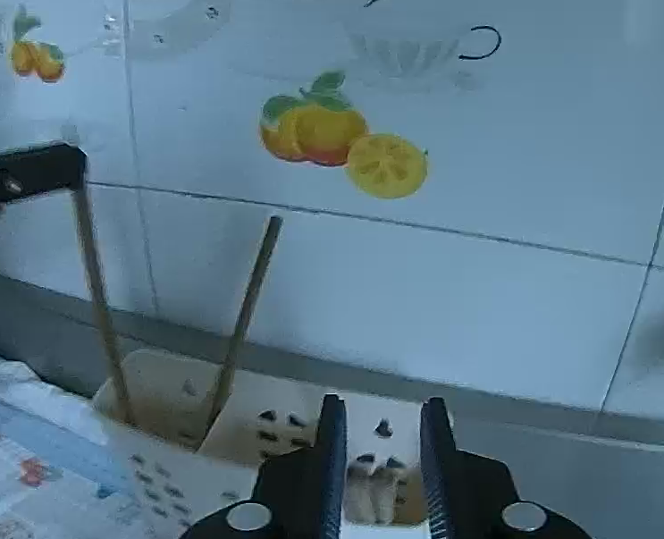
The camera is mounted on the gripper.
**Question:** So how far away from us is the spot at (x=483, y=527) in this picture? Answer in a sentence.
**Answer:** From the lens, the spot at (x=483, y=527) is about 8.1 cm away.

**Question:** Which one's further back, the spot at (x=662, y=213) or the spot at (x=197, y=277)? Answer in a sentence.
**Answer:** Between the spot at (x=662, y=213) and the spot at (x=197, y=277), the object deeper in the scene is the spot at (x=197, y=277).

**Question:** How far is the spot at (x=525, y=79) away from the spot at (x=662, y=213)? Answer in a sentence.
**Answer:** The vector from the spot at (x=525, y=79) to the spot at (x=662, y=213) has a length of 10.3 cm.

